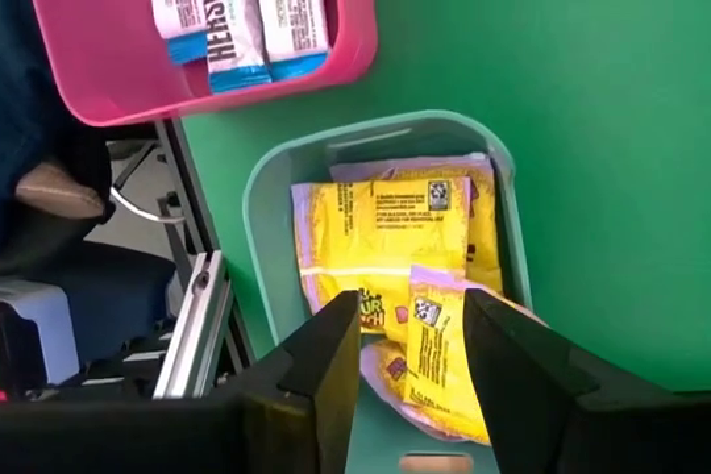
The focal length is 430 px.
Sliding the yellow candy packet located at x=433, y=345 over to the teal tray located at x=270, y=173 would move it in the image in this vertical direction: up.
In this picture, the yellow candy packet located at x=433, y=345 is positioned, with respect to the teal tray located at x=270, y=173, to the right.
